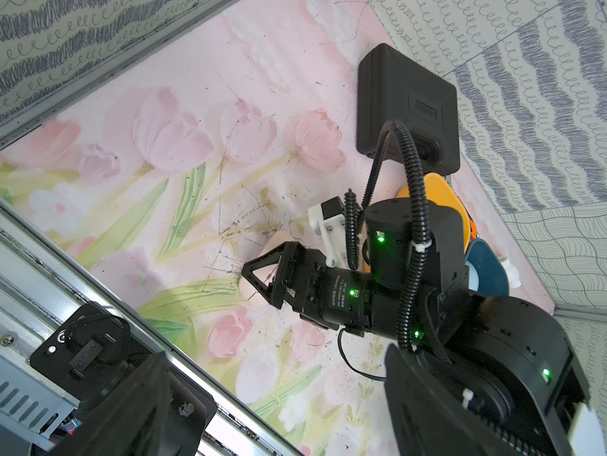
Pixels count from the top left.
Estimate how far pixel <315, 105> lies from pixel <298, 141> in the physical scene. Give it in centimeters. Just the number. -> 8.1
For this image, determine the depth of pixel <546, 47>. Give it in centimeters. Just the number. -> 50.3
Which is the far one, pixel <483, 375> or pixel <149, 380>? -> pixel <483, 375>
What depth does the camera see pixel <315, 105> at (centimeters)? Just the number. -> 45.8
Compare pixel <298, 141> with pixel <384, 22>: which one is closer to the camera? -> pixel <298, 141>
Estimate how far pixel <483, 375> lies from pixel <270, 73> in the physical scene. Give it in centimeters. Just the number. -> 44.0
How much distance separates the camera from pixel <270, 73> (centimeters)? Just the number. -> 41.6
